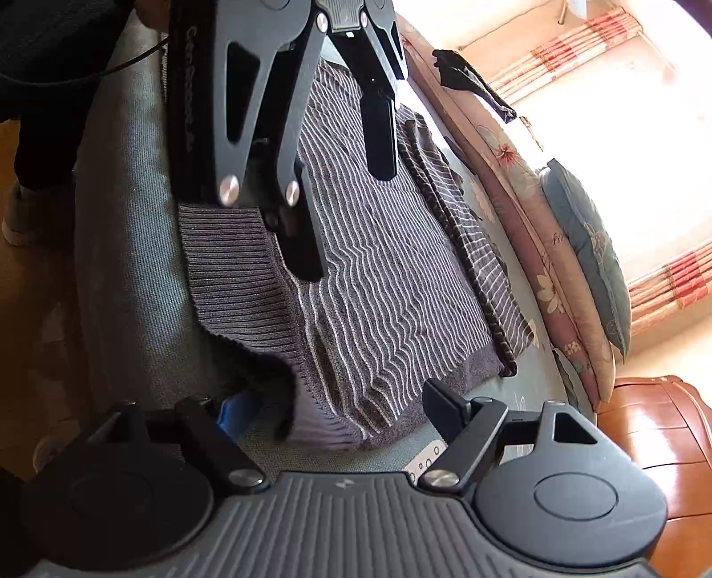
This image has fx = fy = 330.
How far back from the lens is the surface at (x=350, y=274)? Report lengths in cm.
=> The camera is 23.9 centimetres from the surface at (x=350, y=274).
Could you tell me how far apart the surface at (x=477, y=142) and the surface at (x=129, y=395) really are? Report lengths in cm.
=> I'd say 119.4 centimetres.
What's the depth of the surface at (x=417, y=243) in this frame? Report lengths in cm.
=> The camera is 35.2 centimetres from the surface at (x=417, y=243).
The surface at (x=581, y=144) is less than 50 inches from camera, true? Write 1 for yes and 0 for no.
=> 0
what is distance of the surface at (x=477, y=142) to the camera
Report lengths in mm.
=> About 985 millimetres from the camera.
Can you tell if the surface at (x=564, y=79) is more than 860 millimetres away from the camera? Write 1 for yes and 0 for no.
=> 1
